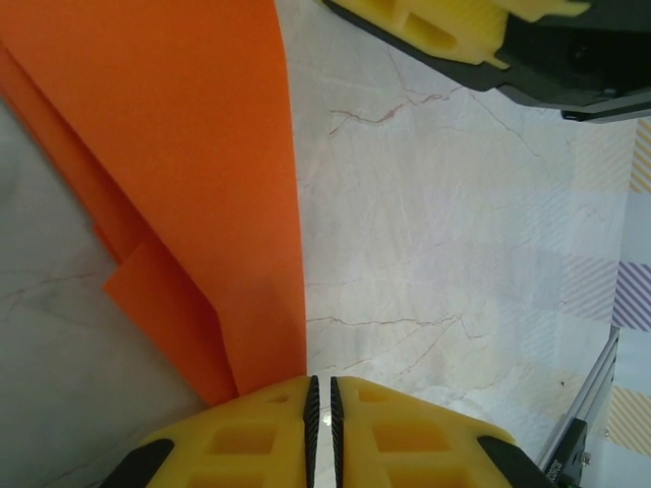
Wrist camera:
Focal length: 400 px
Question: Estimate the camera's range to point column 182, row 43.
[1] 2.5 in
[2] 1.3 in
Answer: 1

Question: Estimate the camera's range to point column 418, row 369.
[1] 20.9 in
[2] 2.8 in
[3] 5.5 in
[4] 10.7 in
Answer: 3

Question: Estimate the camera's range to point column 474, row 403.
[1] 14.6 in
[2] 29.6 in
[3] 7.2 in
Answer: 3

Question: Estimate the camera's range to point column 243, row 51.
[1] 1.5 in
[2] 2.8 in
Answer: 2

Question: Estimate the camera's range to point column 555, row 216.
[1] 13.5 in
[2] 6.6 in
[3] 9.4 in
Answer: 3

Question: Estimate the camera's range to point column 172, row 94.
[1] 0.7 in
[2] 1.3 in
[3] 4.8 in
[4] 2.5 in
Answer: 4

